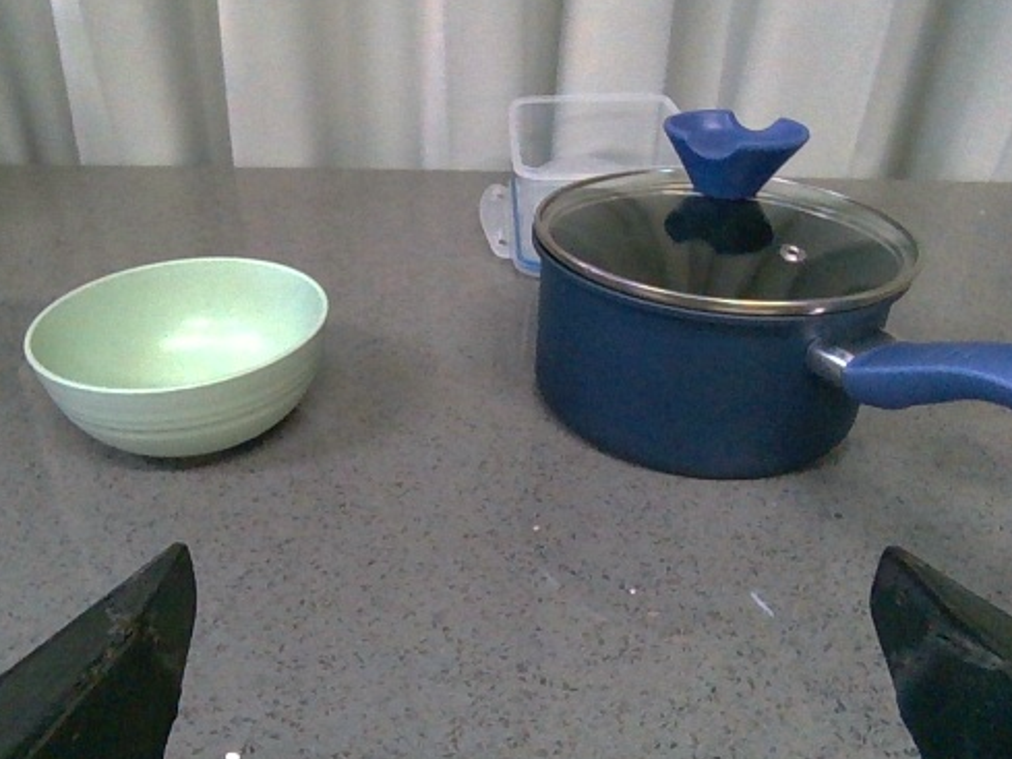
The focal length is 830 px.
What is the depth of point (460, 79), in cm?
71.9
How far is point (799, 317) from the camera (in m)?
0.308
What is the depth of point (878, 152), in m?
0.750
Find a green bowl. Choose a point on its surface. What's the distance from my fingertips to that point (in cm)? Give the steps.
Where the fingertips would meet: pixel (514, 567), depth ≈ 10.0 cm
Green bowl: pixel (174, 360), depth ≈ 42.2 cm
Forward = object depth − fingertip depth = 42.2 − 10.0 = 32.2 cm
Right of the fingertips ≈ -14.9 cm
Down from the fingertips ≈ -3.4 cm
Distance = √(forward² + right² + down²) = √(32.2² + (-14.9)² + (-3.4)²) = 35.6 cm
